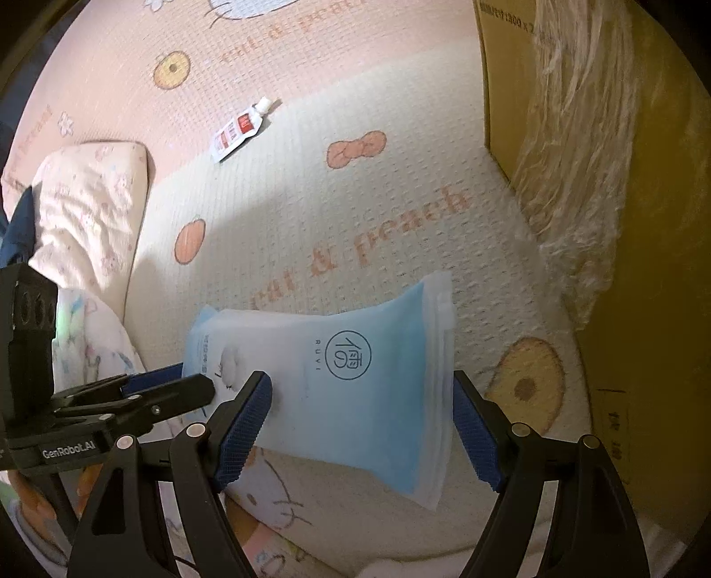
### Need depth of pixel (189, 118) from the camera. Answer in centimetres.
The camera is 26.2 cm from pixel (189, 118).

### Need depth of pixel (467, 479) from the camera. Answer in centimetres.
The camera is 12.0 cm from pixel (467, 479).

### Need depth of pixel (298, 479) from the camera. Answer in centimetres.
The camera is 15.1 cm from pixel (298, 479).

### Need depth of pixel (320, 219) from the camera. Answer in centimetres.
The camera is 19.0 cm from pixel (320, 219).

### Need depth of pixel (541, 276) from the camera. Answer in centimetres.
The camera is 13.1 cm from pixel (541, 276).

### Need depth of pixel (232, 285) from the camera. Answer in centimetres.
The camera is 20.3 cm from pixel (232, 285).

